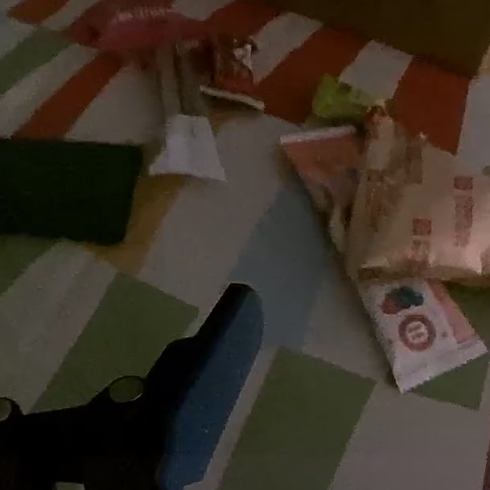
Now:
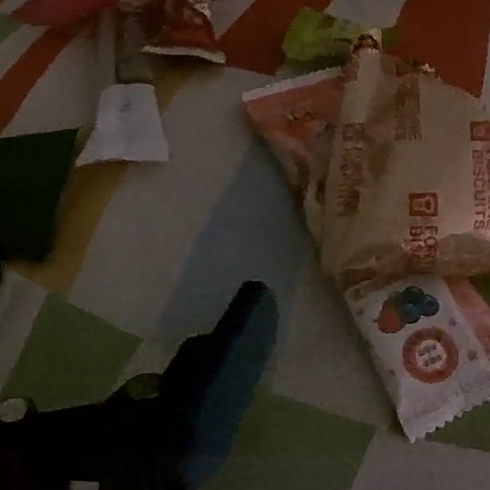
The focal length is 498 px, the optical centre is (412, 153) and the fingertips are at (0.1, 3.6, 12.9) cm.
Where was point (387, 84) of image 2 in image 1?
[398, 144]
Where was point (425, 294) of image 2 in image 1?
[414, 291]
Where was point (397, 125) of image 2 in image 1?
[405, 173]
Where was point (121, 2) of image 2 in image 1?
[177, 45]
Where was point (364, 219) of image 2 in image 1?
[381, 233]
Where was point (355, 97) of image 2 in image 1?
[376, 151]
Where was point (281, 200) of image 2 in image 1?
[309, 218]
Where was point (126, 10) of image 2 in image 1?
[180, 52]
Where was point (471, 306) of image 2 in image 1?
[445, 301]
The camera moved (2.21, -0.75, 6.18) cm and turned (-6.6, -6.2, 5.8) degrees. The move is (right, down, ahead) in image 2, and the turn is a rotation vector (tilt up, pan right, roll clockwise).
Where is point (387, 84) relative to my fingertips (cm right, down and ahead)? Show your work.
Same point in image 1: (398, 144)
Lens distortion: small
Corrected for the turn = (398, 144) rotated by (6.6, 6.2, -5.8) degrees = (448, 85)
Parallax in x = 448 - 387 = 61 px
Pixels from centre = 448 - 412 = 36 px
Depth = (focal length * move right - pixels from centre * move ahead) / parallax = (498 * 2.21 - 36 * 6.18) / 61 = (1100.58 - 222.48) / 61 = 878.1 / 61 = 14.4 cm
Right of the camera = (x - centre x) * depth / focal length = (387 - 412) * 14.4 / 498 = -0.7 cm
Down from the camera = (y - centre y) * depth / focal length = (84 - 153) * 14.4 / 498 = -2.0 cm
From the fingertips = (right, down, depth) - fingertips = (-0.7, -2.0, 14.4) - (0.1, 3.6, 12.9) = (-0.8, -5.6, 1.5) cm
Between the fingers? no
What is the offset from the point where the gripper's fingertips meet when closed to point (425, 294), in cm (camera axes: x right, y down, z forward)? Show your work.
Same point in image 1: (414, 291)
Lens distortion: small
Corrected for the turn = (414, 291) rotated by (6.6, 6.2, -5.8) degrees = (478, 228)
Parallax in y = 228 - 294 = -66 px
Pixels from centre = 228 - 153 = 75 px
Depth = (focal length * move down - pixels from centre * move ahead) / parallax = (498 * (-0.75) - 75 * 6.18) / (-66) = (-373.5 - 463.5) / (-66) = -837 / (-66) = 12.7 cm
Right of the camera = (x - centre x) * depth / focal length = (425 - 412) * 12.7 / 498 = 0.3 cm
Down from the camera = (y - centre y) * depth / focal length = (294 - 153) * 12.7 / 498 = 3.6 cm
From the fingertips = (right, down, depth) - fingertips = (0.3, 3.6, 12.7) - (0.1, 3.6, 12.9) = (0.2, 0.0, -0.2) cm
Between the fingers? yes
